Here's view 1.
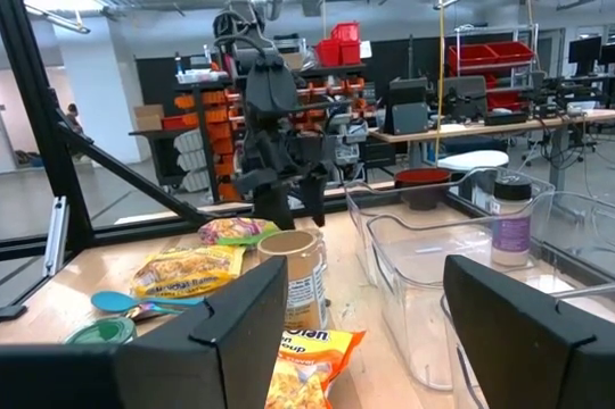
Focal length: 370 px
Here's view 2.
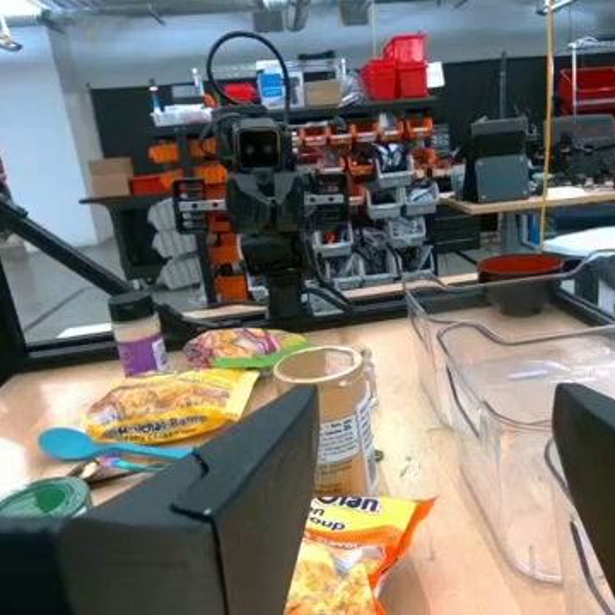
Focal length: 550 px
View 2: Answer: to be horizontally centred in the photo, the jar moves right.
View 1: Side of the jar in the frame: right.
